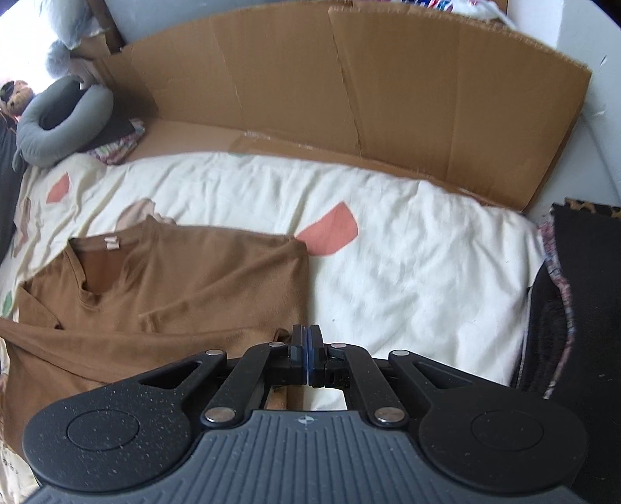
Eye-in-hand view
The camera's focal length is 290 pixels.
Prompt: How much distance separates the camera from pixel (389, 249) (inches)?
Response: 11.3

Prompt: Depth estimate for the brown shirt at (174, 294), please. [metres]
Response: 0.305

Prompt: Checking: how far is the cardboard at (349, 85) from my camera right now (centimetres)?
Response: 27.6

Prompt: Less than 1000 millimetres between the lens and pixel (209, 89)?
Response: Yes.

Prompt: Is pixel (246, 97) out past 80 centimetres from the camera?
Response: No.

